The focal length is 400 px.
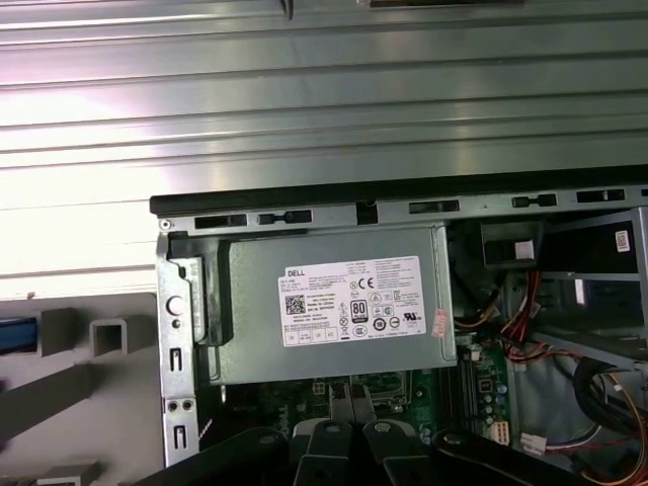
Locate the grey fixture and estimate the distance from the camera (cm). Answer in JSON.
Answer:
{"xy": [106, 335], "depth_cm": 33.7}

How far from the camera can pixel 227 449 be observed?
96mm

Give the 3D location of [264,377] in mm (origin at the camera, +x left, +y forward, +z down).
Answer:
(32, 213, 69)

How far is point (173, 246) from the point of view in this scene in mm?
204

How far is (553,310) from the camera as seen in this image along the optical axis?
35.8 centimetres

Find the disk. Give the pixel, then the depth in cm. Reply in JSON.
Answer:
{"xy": [15, 335], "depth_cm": 30.2}

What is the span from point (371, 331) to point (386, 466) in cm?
12.9

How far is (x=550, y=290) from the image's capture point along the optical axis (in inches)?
14.27

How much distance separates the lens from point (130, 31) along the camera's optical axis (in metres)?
0.383

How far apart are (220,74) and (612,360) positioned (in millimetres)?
390

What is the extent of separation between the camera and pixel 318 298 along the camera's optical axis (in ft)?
0.707

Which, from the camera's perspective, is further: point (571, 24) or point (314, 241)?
point (571, 24)

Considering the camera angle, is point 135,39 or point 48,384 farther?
point 135,39

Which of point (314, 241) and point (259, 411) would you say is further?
point (259, 411)

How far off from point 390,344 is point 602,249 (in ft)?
0.507

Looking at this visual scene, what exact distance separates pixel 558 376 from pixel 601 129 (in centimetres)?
24.4

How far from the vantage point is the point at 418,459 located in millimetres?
89

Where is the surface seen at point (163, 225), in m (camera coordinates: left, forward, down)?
(0.083, 0.206, -0.012)

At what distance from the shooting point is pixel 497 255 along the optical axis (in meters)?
0.223
